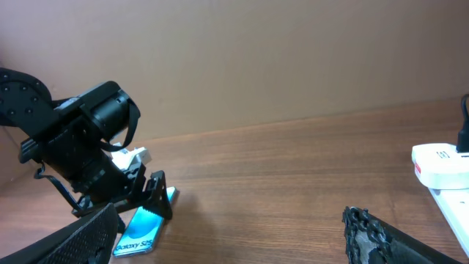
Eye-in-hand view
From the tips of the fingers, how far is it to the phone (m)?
0.340
